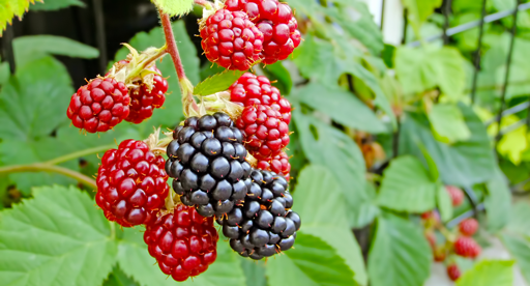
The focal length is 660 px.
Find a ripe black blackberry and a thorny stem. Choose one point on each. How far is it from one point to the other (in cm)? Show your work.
Ripe black blackberry: pixel (208, 164), depth ≈ 16.5 cm
Thorny stem: pixel (177, 61), depth ≈ 17.5 cm
Gap in the image plane ≈ 2.8 cm
Depth gap = 17.5 - 16.5 = 1.0 cm
Total distance = √(gap in the image plane² + depth gap²) = √(2.8² + 1.0²) = 3.0 cm
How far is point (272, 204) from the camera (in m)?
0.172
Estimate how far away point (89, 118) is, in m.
0.174
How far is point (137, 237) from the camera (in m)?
0.233
